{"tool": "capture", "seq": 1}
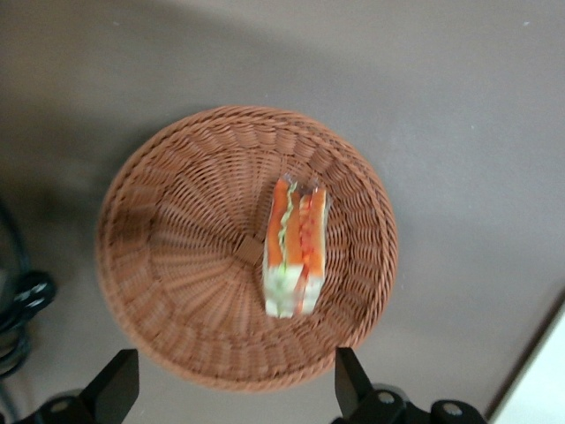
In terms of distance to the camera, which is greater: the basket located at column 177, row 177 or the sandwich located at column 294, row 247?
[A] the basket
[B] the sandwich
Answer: A
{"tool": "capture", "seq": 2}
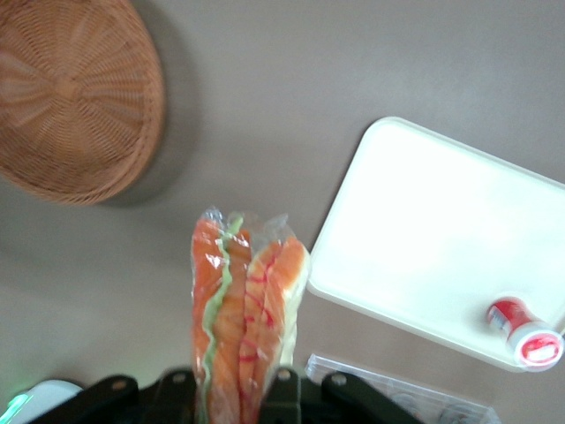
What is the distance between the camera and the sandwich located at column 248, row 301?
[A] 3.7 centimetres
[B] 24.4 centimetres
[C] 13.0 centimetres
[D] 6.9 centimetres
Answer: C
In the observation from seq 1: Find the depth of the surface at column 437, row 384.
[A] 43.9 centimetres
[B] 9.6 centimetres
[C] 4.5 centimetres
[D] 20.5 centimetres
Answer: A
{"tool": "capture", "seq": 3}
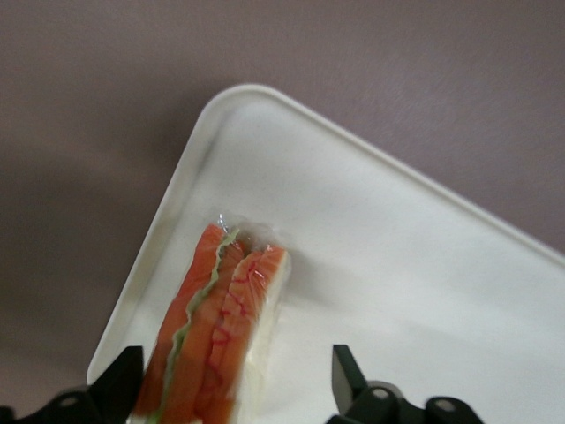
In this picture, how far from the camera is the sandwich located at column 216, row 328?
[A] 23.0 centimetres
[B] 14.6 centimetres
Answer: B
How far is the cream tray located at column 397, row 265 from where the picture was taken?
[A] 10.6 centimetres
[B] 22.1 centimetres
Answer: B
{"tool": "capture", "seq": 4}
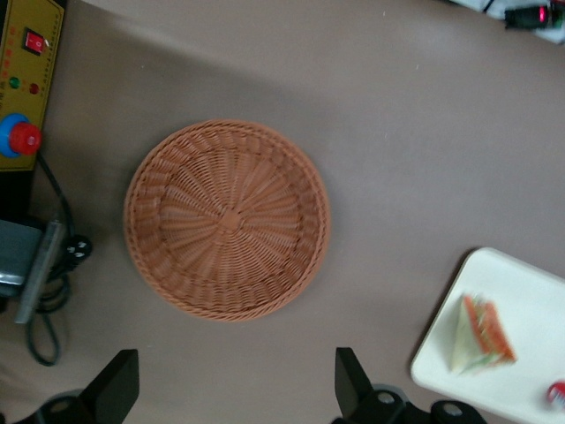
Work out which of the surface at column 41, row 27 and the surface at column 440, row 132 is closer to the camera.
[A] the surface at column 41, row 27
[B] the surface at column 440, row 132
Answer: A
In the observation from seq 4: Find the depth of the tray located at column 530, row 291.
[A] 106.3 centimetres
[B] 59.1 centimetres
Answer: B
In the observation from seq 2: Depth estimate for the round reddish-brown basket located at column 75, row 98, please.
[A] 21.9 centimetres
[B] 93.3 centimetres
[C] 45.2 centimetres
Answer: C
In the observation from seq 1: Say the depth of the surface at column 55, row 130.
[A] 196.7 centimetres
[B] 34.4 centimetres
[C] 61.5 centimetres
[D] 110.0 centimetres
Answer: B
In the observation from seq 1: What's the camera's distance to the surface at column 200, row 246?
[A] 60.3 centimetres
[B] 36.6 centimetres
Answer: B
